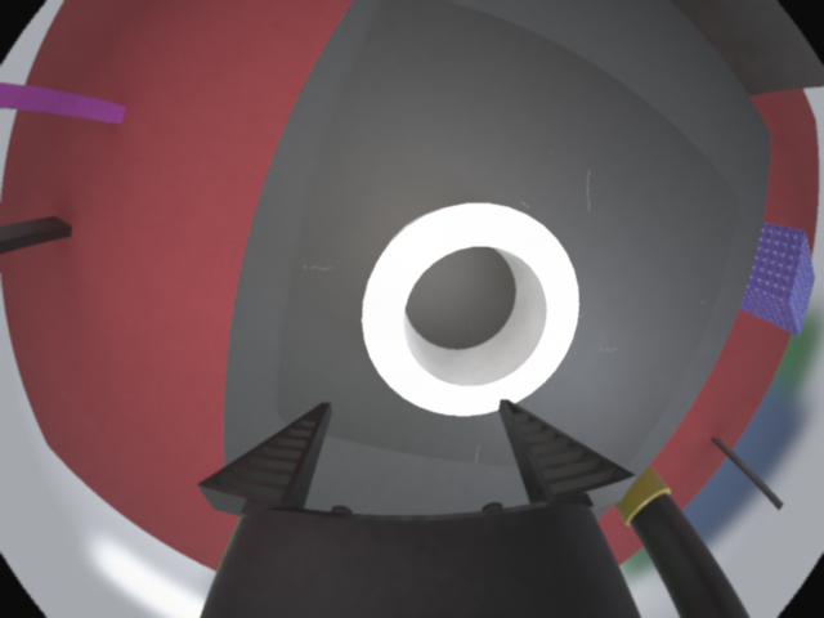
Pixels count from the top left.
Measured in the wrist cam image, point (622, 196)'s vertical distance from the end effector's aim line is 10 centimetres up.
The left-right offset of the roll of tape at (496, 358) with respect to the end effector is 5 centimetres right.
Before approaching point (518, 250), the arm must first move 5 centimetres right and 6 centimetres up.
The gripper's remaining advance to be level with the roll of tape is 6 centimetres.
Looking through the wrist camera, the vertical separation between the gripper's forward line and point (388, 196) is 9 centimetres up.
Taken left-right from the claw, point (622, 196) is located 16 centimetres right.
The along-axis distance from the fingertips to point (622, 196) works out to 9 centimetres.
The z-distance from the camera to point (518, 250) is 13 centimetres.
